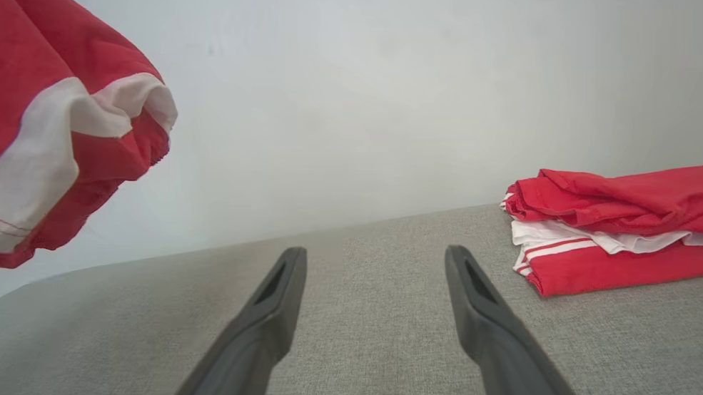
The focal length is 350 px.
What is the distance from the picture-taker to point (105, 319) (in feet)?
1.186

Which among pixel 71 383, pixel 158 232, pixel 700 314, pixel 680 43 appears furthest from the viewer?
pixel 158 232

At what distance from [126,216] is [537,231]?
69.2cm

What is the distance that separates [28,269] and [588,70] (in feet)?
3.640

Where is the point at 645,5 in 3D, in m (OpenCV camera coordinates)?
(0.372, -0.246, 0.411)

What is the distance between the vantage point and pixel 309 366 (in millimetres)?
236

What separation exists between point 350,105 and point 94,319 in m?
0.403

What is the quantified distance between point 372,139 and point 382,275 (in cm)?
28.6

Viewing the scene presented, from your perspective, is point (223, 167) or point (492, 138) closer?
point (492, 138)

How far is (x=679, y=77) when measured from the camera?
0.431 m

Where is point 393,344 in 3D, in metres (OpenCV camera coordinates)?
(0.029, 0.101, 0.233)

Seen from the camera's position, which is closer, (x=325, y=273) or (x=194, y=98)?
(x=325, y=273)

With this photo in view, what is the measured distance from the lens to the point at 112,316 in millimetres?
363

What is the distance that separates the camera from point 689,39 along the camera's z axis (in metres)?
0.413

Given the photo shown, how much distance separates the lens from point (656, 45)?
0.424m

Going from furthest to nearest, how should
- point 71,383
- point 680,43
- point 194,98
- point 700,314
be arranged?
point 194,98, point 680,43, point 71,383, point 700,314

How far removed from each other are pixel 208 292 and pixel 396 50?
15.12 inches

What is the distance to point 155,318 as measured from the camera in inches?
13.28

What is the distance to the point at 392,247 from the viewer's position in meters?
0.355

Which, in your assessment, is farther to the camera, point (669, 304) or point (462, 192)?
point (462, 192)

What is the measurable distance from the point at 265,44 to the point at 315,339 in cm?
42.5

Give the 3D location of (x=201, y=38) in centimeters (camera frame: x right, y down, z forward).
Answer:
(-21.3, -22.7, 53.4)

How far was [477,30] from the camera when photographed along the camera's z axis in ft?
1.514
